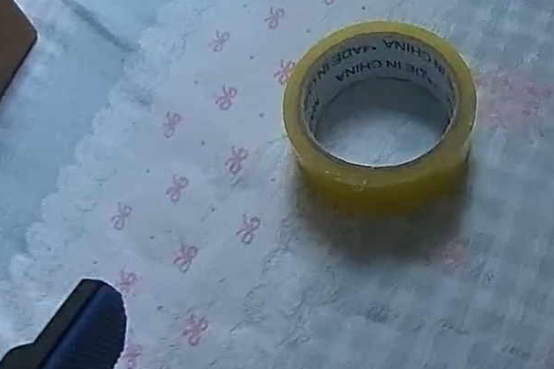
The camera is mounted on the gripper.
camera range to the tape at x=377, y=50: 29.8 cm
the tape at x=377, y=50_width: 9.1 cm
